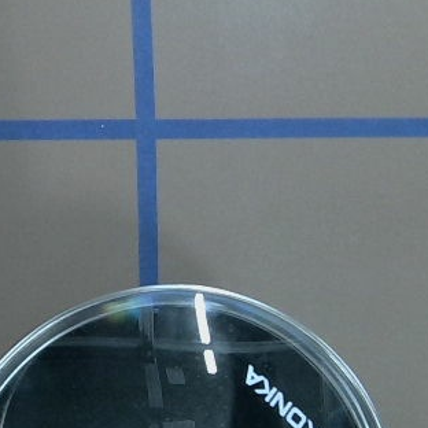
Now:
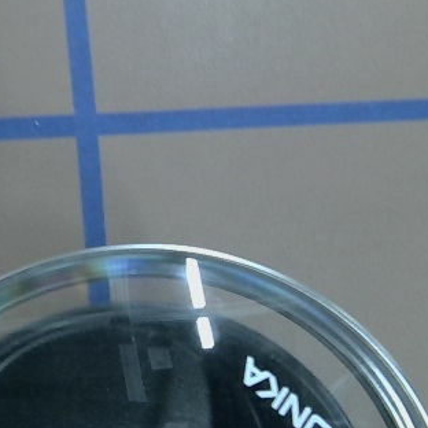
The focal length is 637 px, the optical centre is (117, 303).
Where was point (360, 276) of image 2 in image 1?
[387, 277]
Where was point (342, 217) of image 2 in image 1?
[373, 222]
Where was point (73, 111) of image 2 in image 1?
[135, 117]
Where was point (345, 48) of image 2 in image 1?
[384, 69]
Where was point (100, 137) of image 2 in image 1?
[158, 141]
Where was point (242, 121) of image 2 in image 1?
[286, 131]
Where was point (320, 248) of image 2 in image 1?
[351, 250]
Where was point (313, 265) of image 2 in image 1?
[344, 265]
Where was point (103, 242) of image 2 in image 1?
[155, 234]
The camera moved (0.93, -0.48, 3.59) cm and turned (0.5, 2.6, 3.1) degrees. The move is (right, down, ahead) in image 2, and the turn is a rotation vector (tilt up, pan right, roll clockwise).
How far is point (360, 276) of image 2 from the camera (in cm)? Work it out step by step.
In image 1: (387, 277)
Lens distortion: small
With the camera's turn undone = (387, 277) rotated by (-0.5, -2.6, -3.1) degrees = (352, 269)
Parallax in x = 352 - 360 = -8 px, too small to triangulate
Depth by eye ≈ 30.7 cm
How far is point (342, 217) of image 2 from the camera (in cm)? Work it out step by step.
In image 1: (373, 222)
Lens distortion: small
With the camera's turn undone = (373, 222) rotated by (-0.5, -2.6, -3.1) degrees = (335, 216)
Parallax in x = 335 - 342 = -7 px, too small to triangulate
Depth by eye ≈ 30.5 cm
